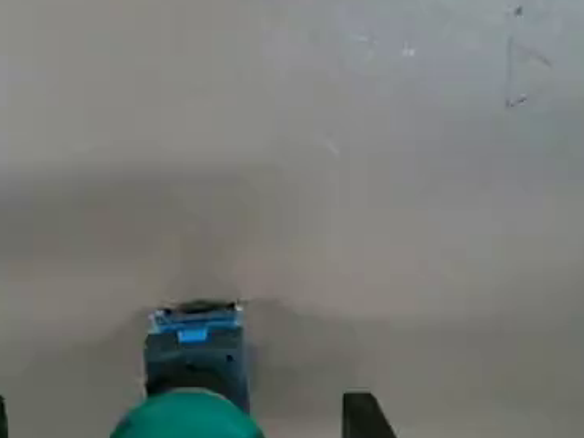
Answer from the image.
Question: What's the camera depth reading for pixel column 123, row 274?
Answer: 204mm

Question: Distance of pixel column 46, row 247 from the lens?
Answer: 200mm

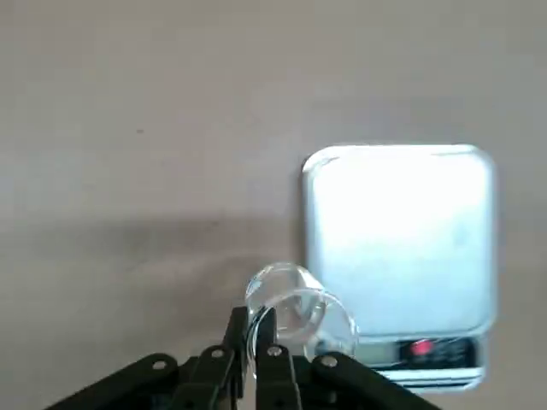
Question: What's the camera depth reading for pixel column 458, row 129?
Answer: 283mm

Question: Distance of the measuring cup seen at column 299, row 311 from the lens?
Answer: 217mm

